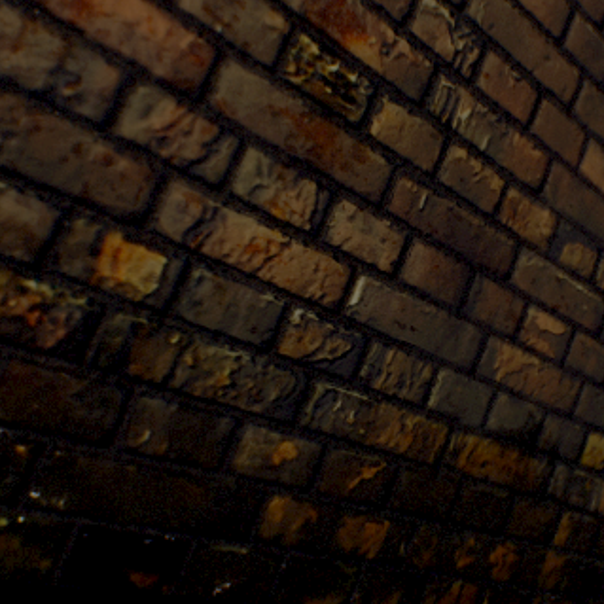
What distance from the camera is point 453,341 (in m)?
1.07

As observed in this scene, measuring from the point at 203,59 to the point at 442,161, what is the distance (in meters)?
0.41

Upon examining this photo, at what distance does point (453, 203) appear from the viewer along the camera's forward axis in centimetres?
104

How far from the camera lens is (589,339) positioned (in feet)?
4.03

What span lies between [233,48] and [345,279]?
0.37 metres

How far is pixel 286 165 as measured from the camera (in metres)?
0.91

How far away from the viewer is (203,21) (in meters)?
0.84

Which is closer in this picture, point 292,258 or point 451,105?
point 292,258

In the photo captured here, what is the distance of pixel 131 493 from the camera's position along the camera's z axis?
2.86 feet

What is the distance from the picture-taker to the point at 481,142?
3.44 feet

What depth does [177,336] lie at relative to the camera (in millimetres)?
872

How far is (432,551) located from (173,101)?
878 mm

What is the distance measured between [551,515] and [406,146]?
2.78 ft

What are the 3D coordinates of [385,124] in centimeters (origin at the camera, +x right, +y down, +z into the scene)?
(14, -29, 97)

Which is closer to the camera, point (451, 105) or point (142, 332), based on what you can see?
point (142, 332)

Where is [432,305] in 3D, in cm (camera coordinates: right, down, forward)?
(23, 1, 104)

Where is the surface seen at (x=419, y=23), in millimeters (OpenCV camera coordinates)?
(195, -454, 972)

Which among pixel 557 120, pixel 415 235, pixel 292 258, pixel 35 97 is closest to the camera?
pixel 35 97

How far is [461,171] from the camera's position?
1037mm

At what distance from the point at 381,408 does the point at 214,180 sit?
46cm

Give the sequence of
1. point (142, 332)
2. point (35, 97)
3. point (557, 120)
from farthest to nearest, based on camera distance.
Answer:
1. point (557, 120)
2. point (142, 332)
3. point (35, 97)

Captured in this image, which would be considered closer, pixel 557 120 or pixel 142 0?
pixel 142 0

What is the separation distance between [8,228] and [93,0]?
0.95 feet
